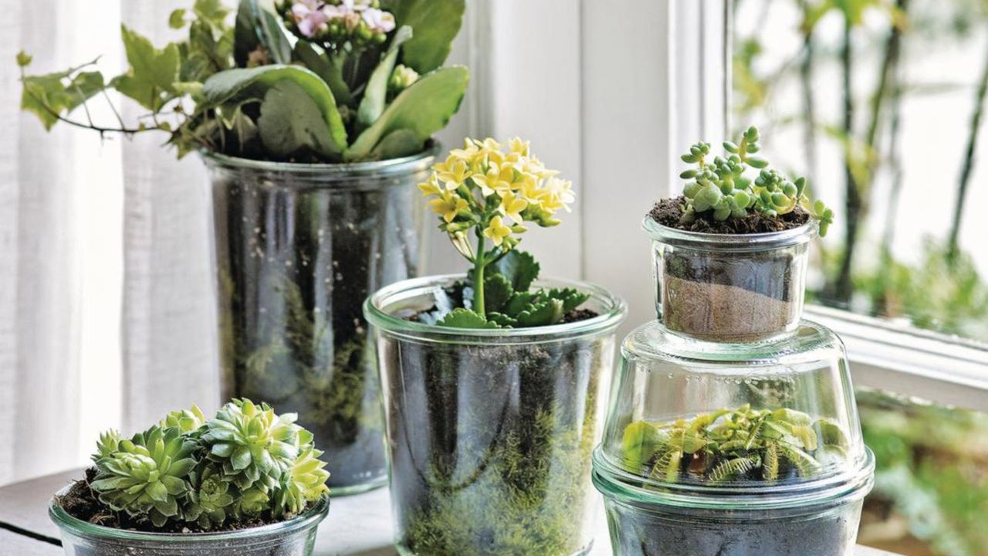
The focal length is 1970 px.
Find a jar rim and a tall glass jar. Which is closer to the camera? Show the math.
Jar rim: at (729, 493), depth ≈ 75.3 cm
Tall glass jar: at (313, 291), depth ≈ 94.5 cm
Comparison: 75.3 < 94.5
Answer: jar rim
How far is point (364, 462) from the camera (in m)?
0.98
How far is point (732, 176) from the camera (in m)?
0.77
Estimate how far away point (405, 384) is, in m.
0.86
